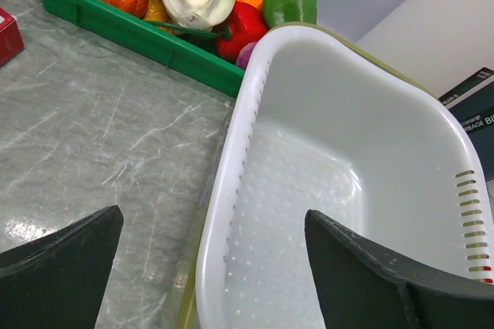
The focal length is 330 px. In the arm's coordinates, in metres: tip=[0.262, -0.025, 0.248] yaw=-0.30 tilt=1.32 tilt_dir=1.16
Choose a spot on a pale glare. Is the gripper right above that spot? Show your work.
Pale glare: at (20, 225)
Where the gripper would land: (131, 275)
Offset right in the image ≈ -0.115 m
Offset up in the image ≈ 0.042 m
Image right, in the arm's axes = (cos(yaw), sin(yaw)) = (cos(-0.30), sin(-0.30)) = (0.955, -0.296)
Image up, in the arm's axes = (-sin(yaw), cos(yaw)) = (0.296, 0.955)
Move = offset right × image right + offset up × image up = -0.115 × (0.955, -0.296) + 0.042 × (0.296, 0.955) = (-0.097, 0.074) m
Target = tip + move = (0.262, -0.025) + (-0.097, 0.074) = (0.165, 0.049) m
Distance to move = √((-0.097)² + 0.074²) = 0.122 m
Lined up (within 0.02 m)? 0.122 ≥ 0.02, so no
